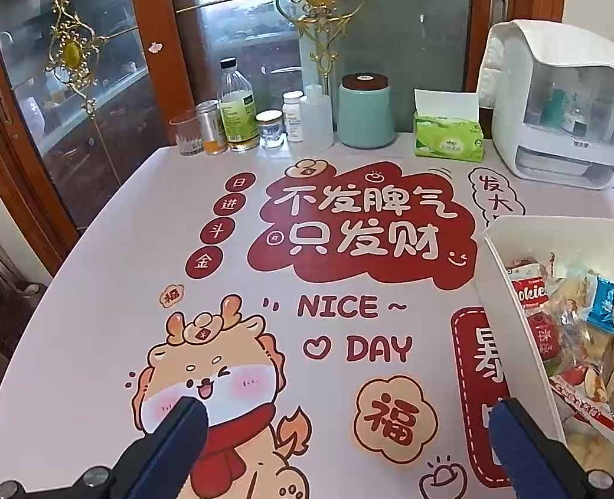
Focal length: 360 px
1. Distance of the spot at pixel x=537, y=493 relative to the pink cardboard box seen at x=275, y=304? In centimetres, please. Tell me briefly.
I don't see a pink cardboard box.
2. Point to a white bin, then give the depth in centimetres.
x=499, y=280, 31.5 centimetres
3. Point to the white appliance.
x=564, y=119
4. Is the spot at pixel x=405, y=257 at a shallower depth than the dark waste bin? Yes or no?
This image doesn't seem to have a dark waste bin in it.
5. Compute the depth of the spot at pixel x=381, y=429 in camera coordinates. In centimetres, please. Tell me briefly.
The spot at pixel x=381, y=429 sits about 29.3 centimetres away.
